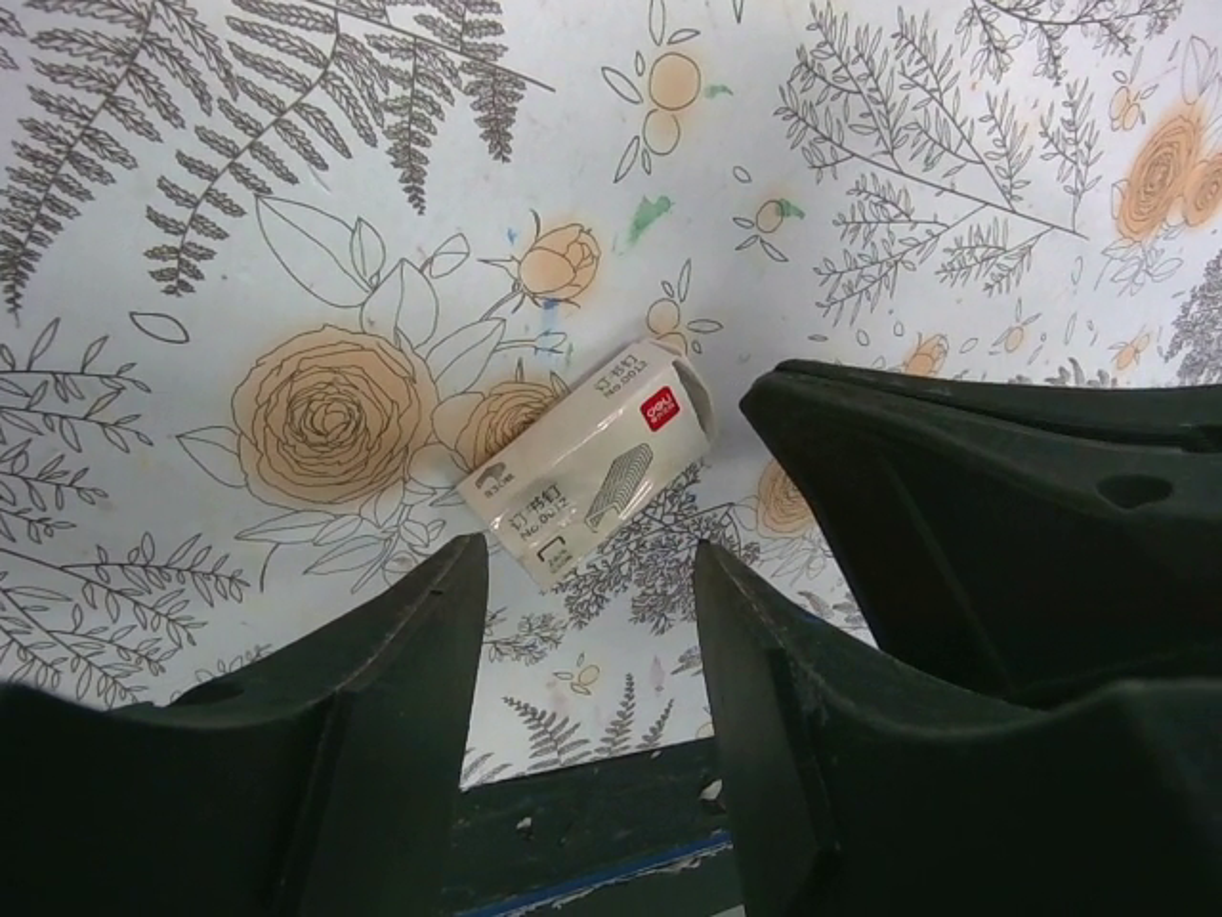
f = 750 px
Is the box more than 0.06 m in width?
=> Nope
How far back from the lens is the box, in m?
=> 0.165 m
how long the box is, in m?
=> 0.060 m
